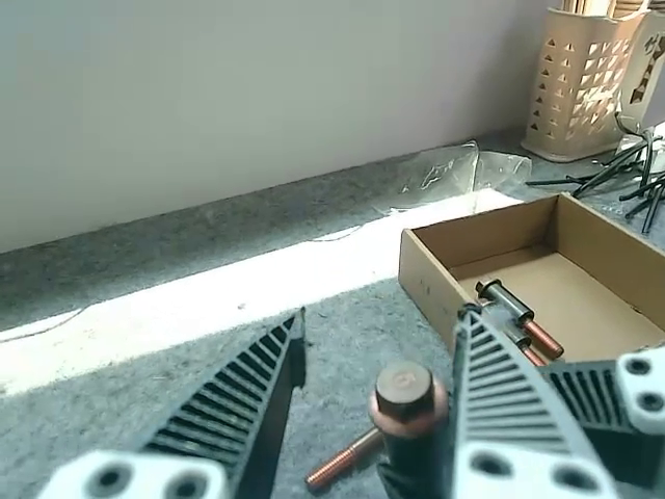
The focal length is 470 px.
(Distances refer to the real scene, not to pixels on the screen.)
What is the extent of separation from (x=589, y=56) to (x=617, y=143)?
14.1 cm

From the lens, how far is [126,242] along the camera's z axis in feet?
1.436

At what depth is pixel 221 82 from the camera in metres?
0.447

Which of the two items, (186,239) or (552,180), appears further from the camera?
(552,180)

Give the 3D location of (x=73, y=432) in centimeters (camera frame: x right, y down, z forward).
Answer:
(-15.0, 10.7, 27.2)

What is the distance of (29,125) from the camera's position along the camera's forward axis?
39.3cm

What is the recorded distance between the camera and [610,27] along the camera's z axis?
47.6cm

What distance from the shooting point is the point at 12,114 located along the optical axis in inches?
15.12

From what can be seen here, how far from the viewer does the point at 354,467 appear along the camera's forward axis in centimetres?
25.0

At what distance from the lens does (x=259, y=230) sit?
0.450 metres

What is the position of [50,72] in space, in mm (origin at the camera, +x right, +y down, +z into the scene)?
(-230, -143, 382)

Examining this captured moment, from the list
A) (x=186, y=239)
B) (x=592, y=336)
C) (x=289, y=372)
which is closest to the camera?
(x=289, y=372)

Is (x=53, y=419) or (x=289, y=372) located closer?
(x=289, y=372)

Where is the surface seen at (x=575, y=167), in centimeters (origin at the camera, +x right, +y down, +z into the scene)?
(28.0, -9.2, 54.2)

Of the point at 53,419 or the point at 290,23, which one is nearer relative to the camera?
the point at 53,419

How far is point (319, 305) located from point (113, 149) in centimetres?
24.5

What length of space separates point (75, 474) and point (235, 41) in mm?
430

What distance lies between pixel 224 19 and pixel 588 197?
0.396 meters

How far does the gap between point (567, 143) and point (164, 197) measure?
0.453m

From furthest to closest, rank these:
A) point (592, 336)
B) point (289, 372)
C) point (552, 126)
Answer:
point (552, 126)
point (592, 336)
point (289, 372)

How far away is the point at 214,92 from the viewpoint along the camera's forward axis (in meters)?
0.448

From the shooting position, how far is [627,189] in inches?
19.54

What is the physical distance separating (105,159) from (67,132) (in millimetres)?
38
